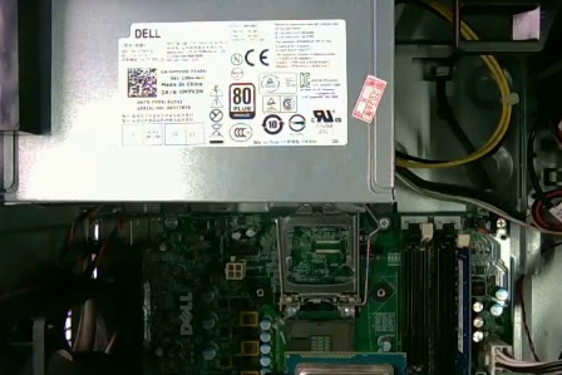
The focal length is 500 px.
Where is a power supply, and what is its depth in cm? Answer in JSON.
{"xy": [192, 78], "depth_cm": 16.8}
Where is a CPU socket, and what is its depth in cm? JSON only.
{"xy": [321, 257], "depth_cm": 30.9}
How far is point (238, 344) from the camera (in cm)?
30.9
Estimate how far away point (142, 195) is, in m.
0.168
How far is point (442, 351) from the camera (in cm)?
30.2
